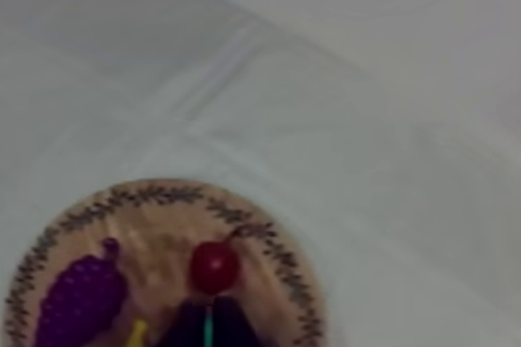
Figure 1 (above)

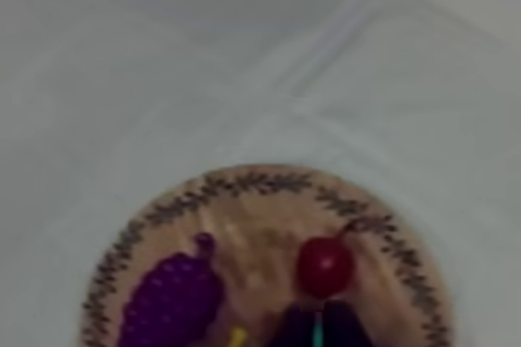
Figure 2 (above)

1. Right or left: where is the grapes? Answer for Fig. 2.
left
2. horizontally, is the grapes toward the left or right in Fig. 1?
left
